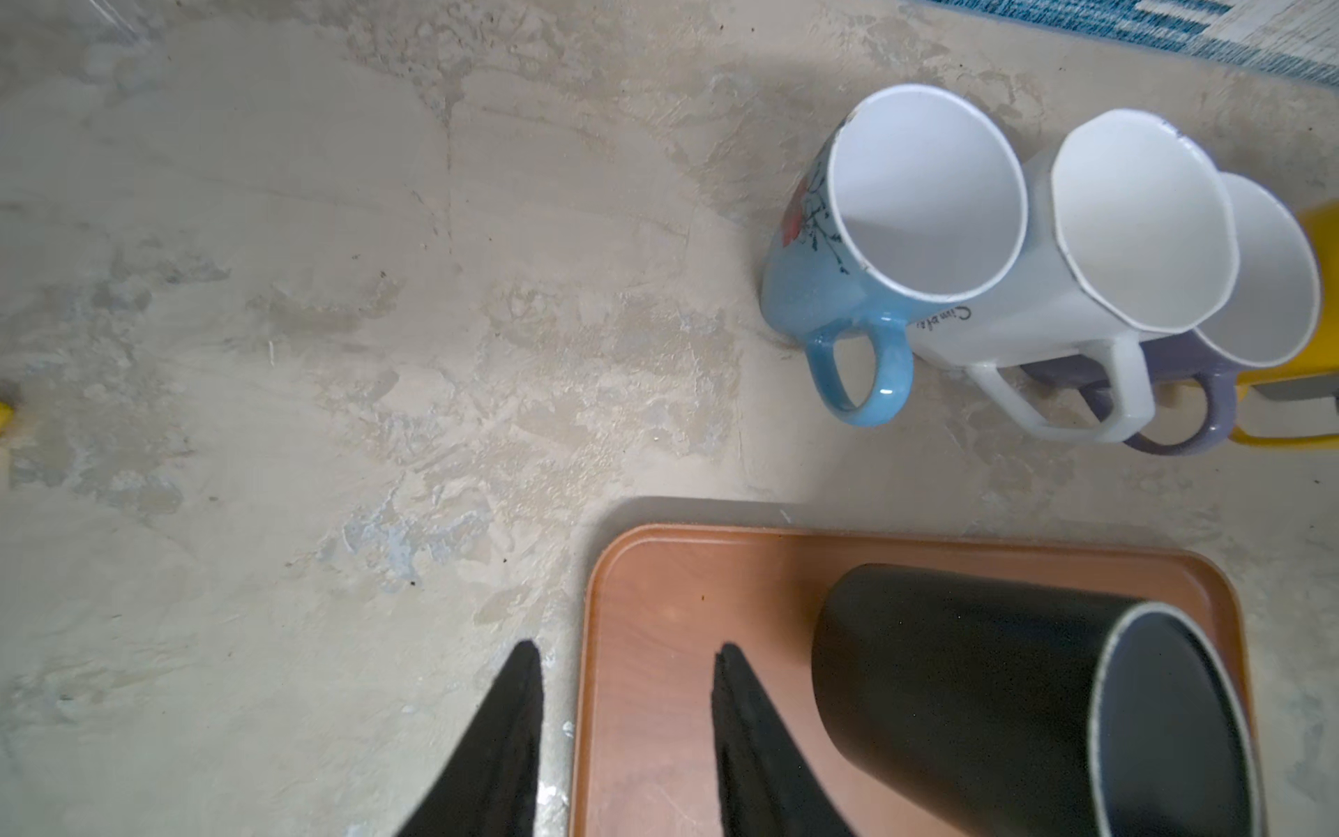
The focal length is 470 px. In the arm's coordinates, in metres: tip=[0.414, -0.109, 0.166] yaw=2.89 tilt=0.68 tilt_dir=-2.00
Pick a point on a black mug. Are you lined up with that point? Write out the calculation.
Black mug: pixel (978, 689)
Going straight down, the gripper lands at: (599, 577)
Gap right in the image ≈ 0.114 m
Gap up in the image ≈ -0.022 m
Image right, in the arm's axes = (cos(yaw), sin(yaw)) = (cos(2.89), sin(2.89)) = (-0.969, 0.249)
Image up, in the arm's axes = (-sin(yaw), cos(yaw)) = (-0.249, -0.969)
Move = gap right * image right + gap up * image up = 0.114 * (-0.969, 0.249) + (-0.022) * (-0.249, -0.969) = (-0.105, 0.050) m
Goal = tip + move = (0.414, -0.109) + (-0.105, 0.050) = (0.309, -0.059) m
Distance to move = sqrt((-0.105)^2 + 0.050^2) = 0.116 m
Lined up (within 0.02 m)? 0.116 >= 0.02, so no
